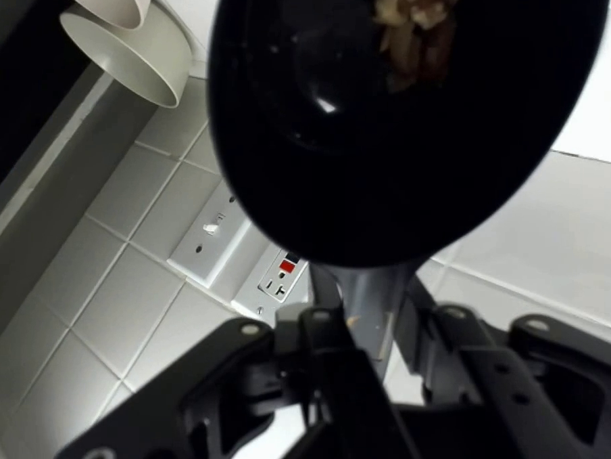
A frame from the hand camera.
Q1. Estimate how far from the lens point (x=19, y=197) is.
A1. 621 millimetres

Q2. Tell me which of the dark measuring cup at (x=377, y=199) and point (x=575, y=198) sits nearer to the lens.
A2. the dark measuring cup at (x=377, y=199)

Q3. Where along the depth axis is point (x=29, y=402), counting from the camera?
A3. 512 millimetres

